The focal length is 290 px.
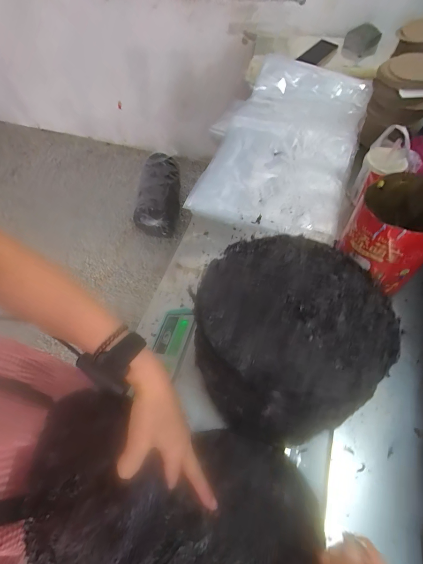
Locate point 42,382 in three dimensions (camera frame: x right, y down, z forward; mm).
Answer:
(-302, 179, 523)

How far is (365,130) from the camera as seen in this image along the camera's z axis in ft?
2.776

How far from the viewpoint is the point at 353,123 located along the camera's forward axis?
2.818ft

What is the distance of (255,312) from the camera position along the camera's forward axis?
0.320m

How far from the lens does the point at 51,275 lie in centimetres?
30.4

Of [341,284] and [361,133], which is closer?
[341,284]

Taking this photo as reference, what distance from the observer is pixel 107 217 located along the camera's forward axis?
5.205 feet

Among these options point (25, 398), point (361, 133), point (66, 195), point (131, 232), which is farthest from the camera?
point (66, 195)

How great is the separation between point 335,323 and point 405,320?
380 millimetres

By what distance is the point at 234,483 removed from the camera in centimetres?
34.8

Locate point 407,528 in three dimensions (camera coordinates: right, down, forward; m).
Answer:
(0.285, 0.359, 0.426)

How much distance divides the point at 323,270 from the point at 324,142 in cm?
61.3

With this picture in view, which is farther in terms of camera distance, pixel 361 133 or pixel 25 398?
pixel 361 133

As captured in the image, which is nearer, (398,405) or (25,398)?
(25,398)

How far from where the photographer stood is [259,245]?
37.8 cm

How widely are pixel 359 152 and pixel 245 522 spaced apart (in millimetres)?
887

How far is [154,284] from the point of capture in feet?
4.590

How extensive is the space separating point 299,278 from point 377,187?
1.130 ft

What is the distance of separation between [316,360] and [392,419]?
338 millimetres

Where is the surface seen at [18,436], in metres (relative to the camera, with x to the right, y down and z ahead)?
(-0.250, 0.200, 0.377)

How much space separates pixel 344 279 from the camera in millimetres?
343

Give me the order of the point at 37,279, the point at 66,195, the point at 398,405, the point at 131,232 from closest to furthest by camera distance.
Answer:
the point at 37,279, the point at 398,405, the point at 131,232, the point at 66,195

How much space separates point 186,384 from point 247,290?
0.198 m
